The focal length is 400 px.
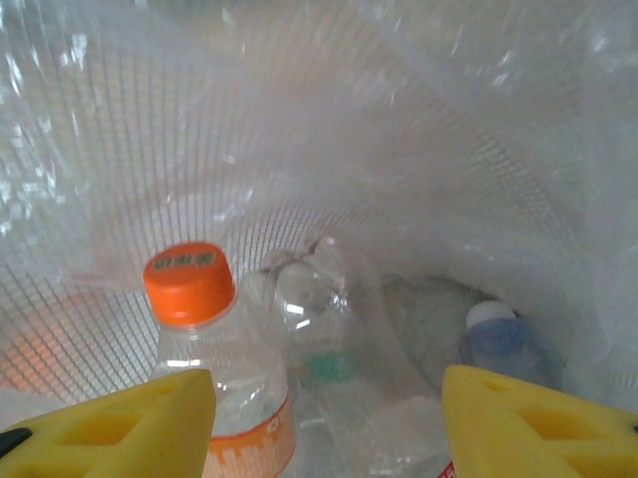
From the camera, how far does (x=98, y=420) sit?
70 millimetres

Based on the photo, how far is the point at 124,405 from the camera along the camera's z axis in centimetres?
7.2

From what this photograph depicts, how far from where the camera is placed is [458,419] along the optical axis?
0.085 metres

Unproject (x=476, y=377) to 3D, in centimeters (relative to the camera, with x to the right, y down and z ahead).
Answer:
(3.3, 2.8, 8.2)

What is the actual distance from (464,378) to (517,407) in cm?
1.4

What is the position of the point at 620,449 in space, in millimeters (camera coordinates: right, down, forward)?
(44, 30, 58)

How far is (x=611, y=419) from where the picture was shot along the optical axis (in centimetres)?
6.5

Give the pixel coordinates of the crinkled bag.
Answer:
(449, 119)

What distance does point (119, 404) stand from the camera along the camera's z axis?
0.072m

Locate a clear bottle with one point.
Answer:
[319, 299]

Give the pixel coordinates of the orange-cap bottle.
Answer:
(199, 329)

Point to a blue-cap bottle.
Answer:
(490, 317)

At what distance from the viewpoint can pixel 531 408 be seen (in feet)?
0.230

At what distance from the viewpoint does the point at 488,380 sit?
0.264 feet

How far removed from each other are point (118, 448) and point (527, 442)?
62mm

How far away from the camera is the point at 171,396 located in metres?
0.075
